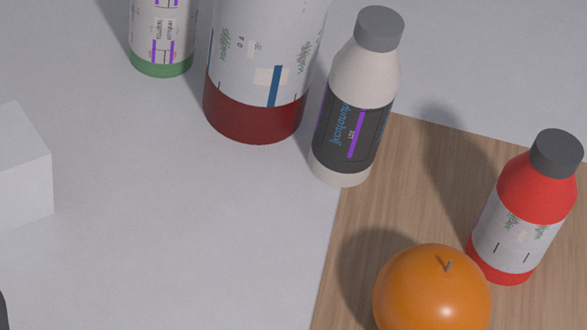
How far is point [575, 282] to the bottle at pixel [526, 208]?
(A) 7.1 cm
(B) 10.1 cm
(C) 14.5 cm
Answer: B
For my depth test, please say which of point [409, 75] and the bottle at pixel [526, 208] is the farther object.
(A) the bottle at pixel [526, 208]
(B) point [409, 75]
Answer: B
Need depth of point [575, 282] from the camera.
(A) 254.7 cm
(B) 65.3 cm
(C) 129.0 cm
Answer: B
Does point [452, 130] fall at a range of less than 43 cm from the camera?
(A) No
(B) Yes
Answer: A
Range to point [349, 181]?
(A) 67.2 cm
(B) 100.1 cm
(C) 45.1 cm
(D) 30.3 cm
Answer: A
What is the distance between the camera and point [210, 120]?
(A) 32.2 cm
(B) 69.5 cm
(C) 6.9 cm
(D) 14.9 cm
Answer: B
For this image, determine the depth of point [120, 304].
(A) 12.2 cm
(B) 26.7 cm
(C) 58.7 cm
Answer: C
